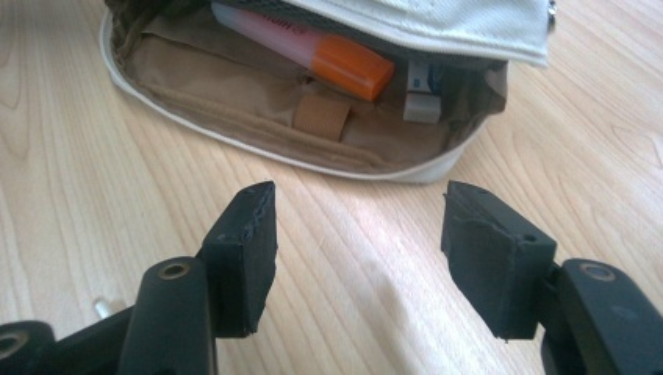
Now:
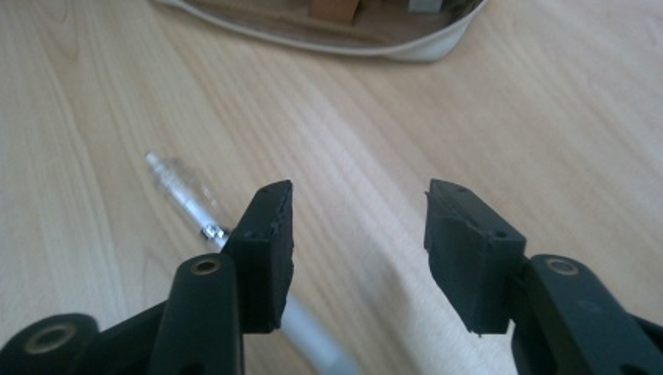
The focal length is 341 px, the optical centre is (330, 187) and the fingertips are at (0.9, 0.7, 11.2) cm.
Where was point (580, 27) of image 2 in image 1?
[584, 143]
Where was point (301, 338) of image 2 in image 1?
out of view
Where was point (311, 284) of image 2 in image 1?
out of view
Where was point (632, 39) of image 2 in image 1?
[638, 162]
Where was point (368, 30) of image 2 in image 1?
[358, 147]
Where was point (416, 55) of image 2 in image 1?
[410, 180]
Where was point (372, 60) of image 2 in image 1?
[361, 181]
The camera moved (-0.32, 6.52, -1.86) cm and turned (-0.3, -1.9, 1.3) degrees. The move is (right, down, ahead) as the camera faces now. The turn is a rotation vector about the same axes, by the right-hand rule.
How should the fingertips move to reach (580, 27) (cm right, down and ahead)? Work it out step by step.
Same point in image 1: (584, 143)
Lens distortion: small
Corrected for the turn = (584, 143) rotated by (0.3, 1.9, -1.3) degrees = (601, 134)
Shift in y = 134 - 27 = 107 px
Pixels from centre = 134 - 187 = -53 px
Depth = (focal length * move down - pixels from centre * move ahead) / shift = (341 * 6.52 - (-53) * (-1.86)) / 107 = (2223.32 - 98.58) / 107 = 2124.74 / 107 = 19.9 cm
Right of the camera: about 14.8 cm
Down from the camera: about -9.4 cm
Offset = (right, down, depth) - fingertips = (14.8, -9.4, 19.9) - (0.9, 0.7, 11.2) = (13.9, -10.1, 8.7) cm
Between the fingers? no
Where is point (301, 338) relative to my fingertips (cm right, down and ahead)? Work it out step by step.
Same point in image 1: out of view, so can't triangulate
Depth: about 12.2 cm
Right of the camera = (x - centre x) * depth / focal length = (301 - 330) * 12.2 / 341 = -1.0 cm
Down from the camera = (y - centre y) * depth / focal length = (338 - 187) * 12.2 / 341 = 5.4 cm
Offset = (right, down, depth) - fingertips = (-1.0, 5.4, 12.2) - (0.9, 0.7, 11.2) = (-1.9, 4.7, 1.0) cm
Between the fingers? no
